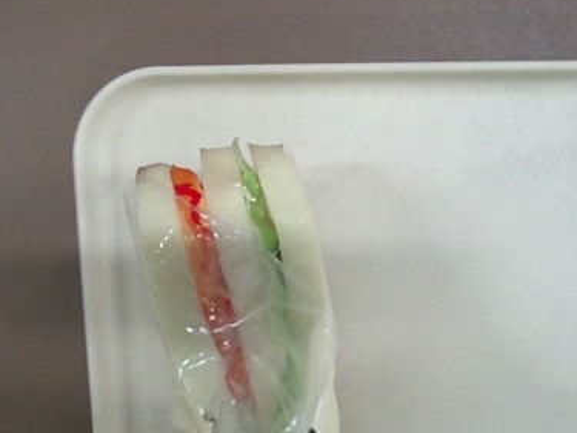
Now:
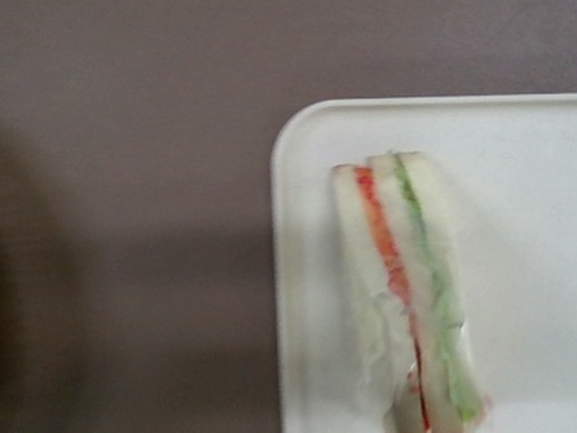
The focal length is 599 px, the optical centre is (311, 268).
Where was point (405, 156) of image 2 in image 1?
[258, 151]
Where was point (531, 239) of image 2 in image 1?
[433, 267]
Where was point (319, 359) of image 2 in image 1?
[148, 432]
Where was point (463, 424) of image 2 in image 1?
out of view
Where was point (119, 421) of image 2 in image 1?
out of view
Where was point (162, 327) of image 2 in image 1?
out of view
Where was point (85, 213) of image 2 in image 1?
out of view
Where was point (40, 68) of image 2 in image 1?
out of view
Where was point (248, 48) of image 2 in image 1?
out of view
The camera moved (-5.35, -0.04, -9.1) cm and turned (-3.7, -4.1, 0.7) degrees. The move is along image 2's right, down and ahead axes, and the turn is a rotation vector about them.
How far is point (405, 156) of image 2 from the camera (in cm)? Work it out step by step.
Match in image 1: (258, 151)
Lens distortion: small
With the camera's turn undone = (258, 151) rotated by (3.7, 4.1, -0.7) degrees = (299, 111)
Disparity in x = 299 − 405 = -106 px
Pixels from centre = 299 − 311 = -12 px
Depth = (focal length × move right − pixels from centre × move ahead) ÷ disparity = (599 × (-5.35) − (-12) × (-9.1)) ÷ (-106) = (-3204.65 − 109.2) ÷ (-106) = -3313.85 ÷ (-106) = 31.3 cm
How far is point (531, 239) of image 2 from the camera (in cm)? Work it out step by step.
Match in image 1: (433, 267)
Lens distortion: small
With the camera's turn undone = (433, 267) rotated by (3.7, 4.1, -0.7) degrees = (478, 226)
Disparity in x = 478 − 531 = -53 px
Pixels from centre = 478 − 311 = 167 px
Depth = (focal length × move right − pixels from centre × move ahead) ÷ disparity = (599 × (-5.35) − 167 × (-9.1)) ÷ (-53) = (-3204.65 − (-1519.7)) ÷ (-53) = -1684.95 ÷ (-53) = 31.8 cm
